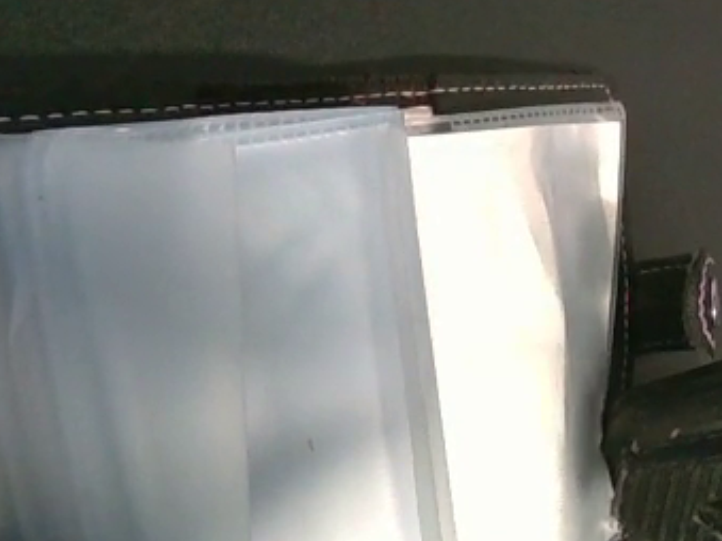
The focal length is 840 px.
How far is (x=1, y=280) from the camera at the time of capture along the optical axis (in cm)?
8.6

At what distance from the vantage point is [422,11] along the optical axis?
14.3 centimetres

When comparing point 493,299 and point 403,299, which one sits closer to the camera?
point 403,299

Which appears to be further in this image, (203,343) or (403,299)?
(403,299)

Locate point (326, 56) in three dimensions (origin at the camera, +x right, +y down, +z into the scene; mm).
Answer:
(-5, -32, 130)

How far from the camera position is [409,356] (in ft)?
0.401

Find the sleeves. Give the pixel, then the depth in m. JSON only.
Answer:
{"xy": [237, 456], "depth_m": 0.099}

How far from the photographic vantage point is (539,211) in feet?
0.497

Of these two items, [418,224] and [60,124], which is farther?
[418,224]

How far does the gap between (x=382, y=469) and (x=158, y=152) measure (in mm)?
54

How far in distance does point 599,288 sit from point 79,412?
111mm

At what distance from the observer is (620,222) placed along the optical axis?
17.3 centimetres

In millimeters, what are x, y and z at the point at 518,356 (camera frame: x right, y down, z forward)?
(29, 16, 150)

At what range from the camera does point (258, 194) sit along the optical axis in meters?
0.102

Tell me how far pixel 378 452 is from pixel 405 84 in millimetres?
62

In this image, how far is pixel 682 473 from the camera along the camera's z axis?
0.149 meters

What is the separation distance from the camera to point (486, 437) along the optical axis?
14.6 cm
